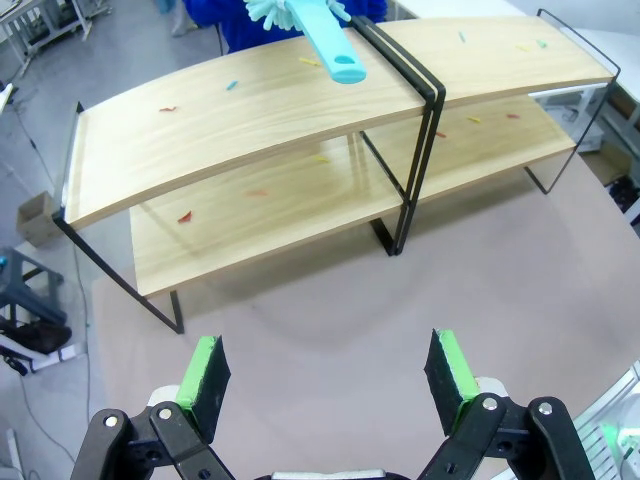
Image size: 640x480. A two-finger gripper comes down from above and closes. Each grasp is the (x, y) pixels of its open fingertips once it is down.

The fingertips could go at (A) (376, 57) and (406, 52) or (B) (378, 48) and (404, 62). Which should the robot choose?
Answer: A

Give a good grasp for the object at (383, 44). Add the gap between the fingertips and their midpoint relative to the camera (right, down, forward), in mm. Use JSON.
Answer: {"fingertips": [[368, 58], [415, 53]], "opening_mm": 62, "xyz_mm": [84, -232, 395]}

